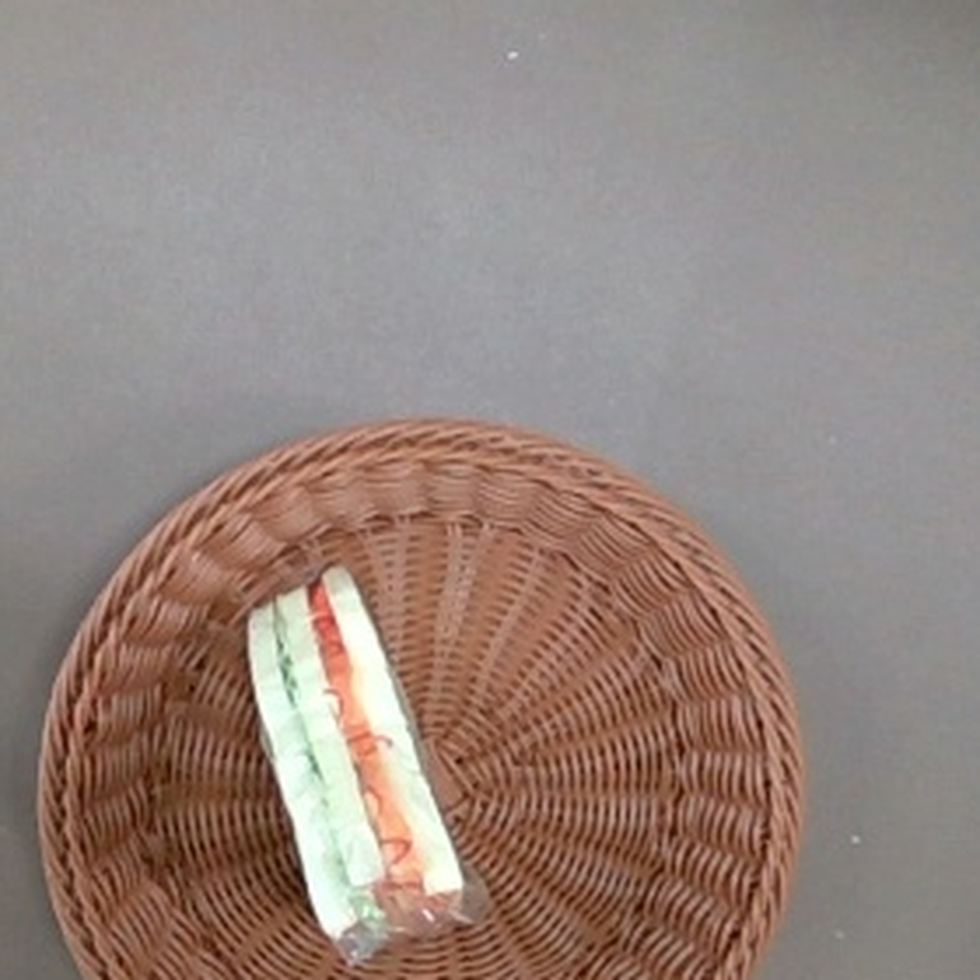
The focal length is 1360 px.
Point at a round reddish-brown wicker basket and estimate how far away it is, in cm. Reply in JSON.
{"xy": [645, 610], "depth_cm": 54.4}
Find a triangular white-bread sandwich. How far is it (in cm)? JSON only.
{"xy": [358, 768], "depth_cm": 47.2}
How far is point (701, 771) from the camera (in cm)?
55.1
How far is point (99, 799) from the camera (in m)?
0.532
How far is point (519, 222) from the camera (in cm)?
54.5
